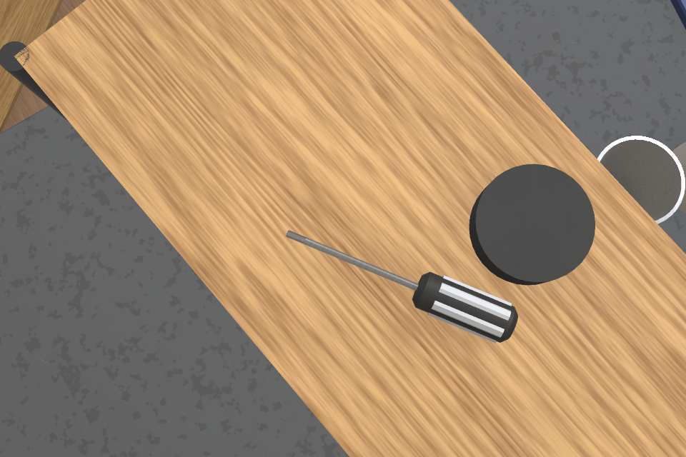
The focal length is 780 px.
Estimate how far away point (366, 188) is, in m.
0.412
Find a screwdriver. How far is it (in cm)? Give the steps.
Pixel: (444, 298)
Edge pixels: (287, 233), (514, 327)
Size in pixels = sqrt((514 - 287)^2 + (327 - 233)^2) = 246 px
True size ≈ 12.3 cm
Depth = focal length * true size / size in pixels = 780 * 12.3 / 246 = 39.0 cm
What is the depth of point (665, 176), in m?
0.649
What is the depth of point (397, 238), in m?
0.408
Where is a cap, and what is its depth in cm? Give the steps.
Pixel: (532, 225)
Edge pixels: (488, 269), (576, 182)
Size in pixels = sqrt((576 - 488)^2 + (269 - 182)^2) = 124 px
True size ≈ 6.2 cm
Depth = focal length * true size / size in pixels = 780 * 6.2 / 124 = 39.0 cm
